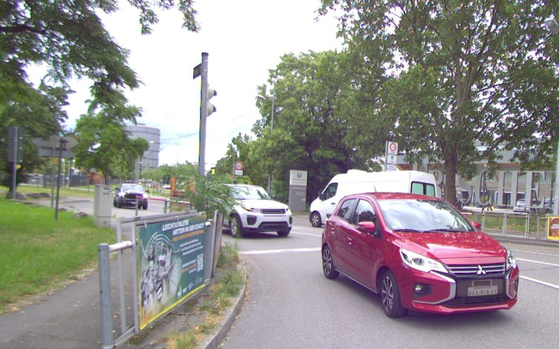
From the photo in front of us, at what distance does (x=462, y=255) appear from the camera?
5129 mm

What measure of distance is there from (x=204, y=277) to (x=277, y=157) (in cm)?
3250

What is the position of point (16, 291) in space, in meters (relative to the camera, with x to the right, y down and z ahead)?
(-3.00, 1.31, 5.75)

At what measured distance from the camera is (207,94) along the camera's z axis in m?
8.26

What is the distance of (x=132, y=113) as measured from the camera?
201ft

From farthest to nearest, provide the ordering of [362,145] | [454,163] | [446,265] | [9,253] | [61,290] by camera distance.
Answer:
[454,163]
[362,145]
[9,253]
[61,290]
[446,265]

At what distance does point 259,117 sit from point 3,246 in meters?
34.0

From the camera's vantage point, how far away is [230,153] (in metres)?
49.9

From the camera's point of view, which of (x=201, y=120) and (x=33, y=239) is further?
(x=33, y=239)

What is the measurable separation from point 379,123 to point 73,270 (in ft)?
68.0

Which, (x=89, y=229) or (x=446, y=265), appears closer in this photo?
(x=446, y=265)

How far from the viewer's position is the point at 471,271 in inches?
198

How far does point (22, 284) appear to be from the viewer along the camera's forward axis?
604cm

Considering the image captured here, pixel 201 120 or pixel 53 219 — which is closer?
pixel 201 120

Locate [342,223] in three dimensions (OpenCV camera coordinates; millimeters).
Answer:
(1011, 750, 7418)

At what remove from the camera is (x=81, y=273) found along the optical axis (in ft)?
23.2

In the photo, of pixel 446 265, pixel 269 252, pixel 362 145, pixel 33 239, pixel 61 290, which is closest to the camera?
pixel 446 265

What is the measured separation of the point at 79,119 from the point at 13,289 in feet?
191

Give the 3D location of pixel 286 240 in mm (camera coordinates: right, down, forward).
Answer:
(224, 1808, 13324)

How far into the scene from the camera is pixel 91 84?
1158 cm

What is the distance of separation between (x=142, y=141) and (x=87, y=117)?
672 centimetres

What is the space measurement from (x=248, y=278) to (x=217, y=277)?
80 cm

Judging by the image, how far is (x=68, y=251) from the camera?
8.21 m
